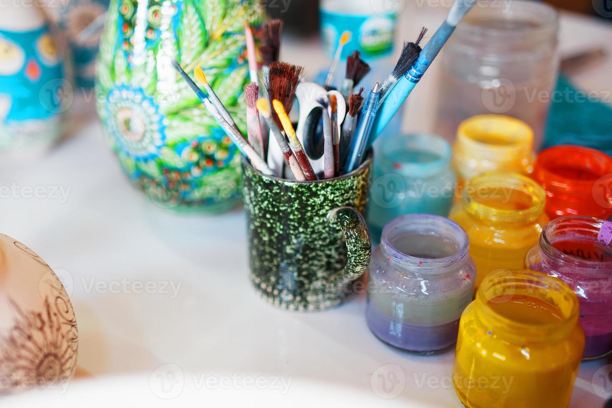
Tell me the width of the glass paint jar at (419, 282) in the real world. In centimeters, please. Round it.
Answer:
7 centimeters
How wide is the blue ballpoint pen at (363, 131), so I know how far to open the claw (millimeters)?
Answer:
9 millimeters
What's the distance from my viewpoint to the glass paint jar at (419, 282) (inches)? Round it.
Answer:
24 inches
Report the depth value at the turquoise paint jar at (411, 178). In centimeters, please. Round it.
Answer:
69 centimeters
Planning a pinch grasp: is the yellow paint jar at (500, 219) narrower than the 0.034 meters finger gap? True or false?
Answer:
false
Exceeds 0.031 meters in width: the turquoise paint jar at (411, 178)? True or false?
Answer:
true
